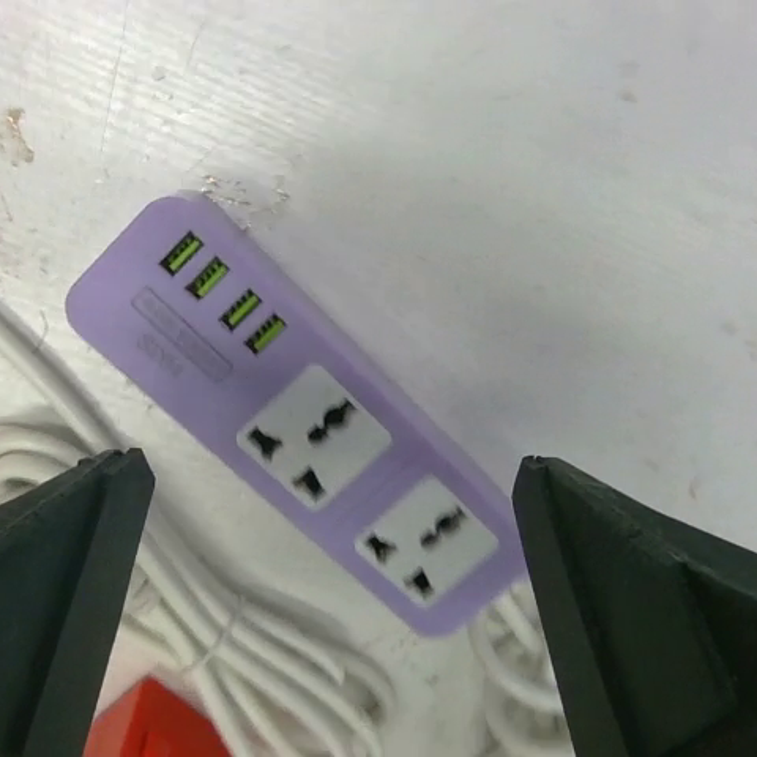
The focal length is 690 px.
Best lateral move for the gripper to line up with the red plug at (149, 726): left.
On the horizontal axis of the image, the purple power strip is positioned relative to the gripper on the left.
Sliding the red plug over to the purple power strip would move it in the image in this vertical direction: up.
